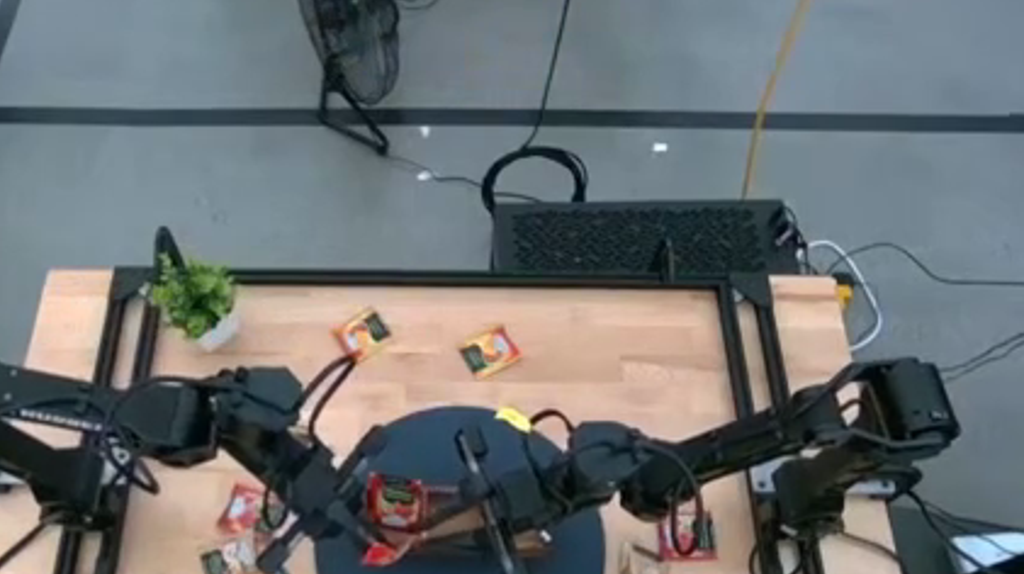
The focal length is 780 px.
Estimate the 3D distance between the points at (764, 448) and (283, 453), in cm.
44.9
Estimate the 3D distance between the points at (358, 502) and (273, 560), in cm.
9.7
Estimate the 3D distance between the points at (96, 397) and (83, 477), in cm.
23.2
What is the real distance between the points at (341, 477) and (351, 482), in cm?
1.1
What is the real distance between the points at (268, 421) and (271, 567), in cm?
14.7
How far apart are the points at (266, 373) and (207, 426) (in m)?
0.08
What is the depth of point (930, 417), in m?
0.66
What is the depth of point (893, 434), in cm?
68.1
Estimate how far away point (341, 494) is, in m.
0.76
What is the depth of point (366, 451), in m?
0.75
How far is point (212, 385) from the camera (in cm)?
75.5
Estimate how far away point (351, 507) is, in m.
0.75
